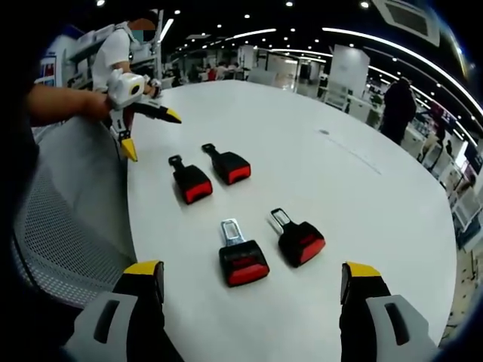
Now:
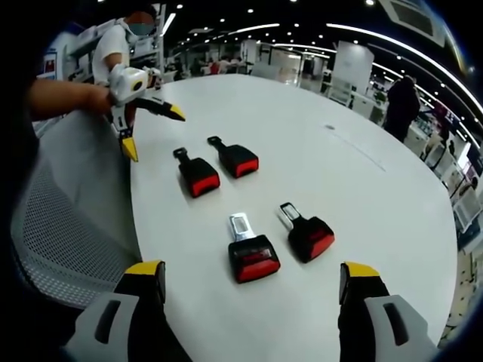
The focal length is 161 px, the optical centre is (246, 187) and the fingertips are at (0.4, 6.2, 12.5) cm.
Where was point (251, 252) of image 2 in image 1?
[241, 256]
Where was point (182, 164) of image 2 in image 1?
[176, 172]
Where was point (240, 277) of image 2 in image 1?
[230, 281]
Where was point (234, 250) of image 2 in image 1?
[224, 255]
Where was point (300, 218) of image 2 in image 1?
[291, 223]
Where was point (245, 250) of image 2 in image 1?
[235, 255]
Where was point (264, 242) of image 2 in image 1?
[254, 247]
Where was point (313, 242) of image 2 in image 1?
[303, 247]
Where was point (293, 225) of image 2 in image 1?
[284, 230]
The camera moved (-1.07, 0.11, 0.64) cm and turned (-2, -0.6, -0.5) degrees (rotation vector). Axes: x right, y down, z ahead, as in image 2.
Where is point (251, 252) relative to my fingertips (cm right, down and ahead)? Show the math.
Same point in image 1: (241, 256)
Lens distortion: small
Without the rotation = (241, 256) rotated by (2, 0.6, 0.5) degrees = (242, 249)
Disparity in x = 242 - 251 = -9 px, too small to triangulate
Estimated depth ≈ 17.0 cm
Right of the camera ≈ 0.6 cm
Down from the camera ≈ 7.3 cm
Offset = (right, down, depth) - fingertips = (0.6, 7.3, 17.0) - (0.4, 6.2, 12.5) = (0.2, 1.1, 4.5) cm
Between the fingers? no
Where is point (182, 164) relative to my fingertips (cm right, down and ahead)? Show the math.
Same point in image 1: (176, 172)
Lens distortion: small
Without the rotation = (176, 172) rotated by (2, 0.6, 0.5) degrees = (178, 166)
Disparity in x = 178 - 182 = -4 px, too small to triangulate
Estimated depth ≈ 26.4 cm
Right of the camera ≈ -11.2 cm
Down from the camera ≈ -4.0 cm
Offset = (right, down, depth) - fingertips = (-11.2, -4.0, 26.4) - (0.4, 6.2, 12.5) = (-11.6, -10.2, 13.9) cm
Between the fingers? no
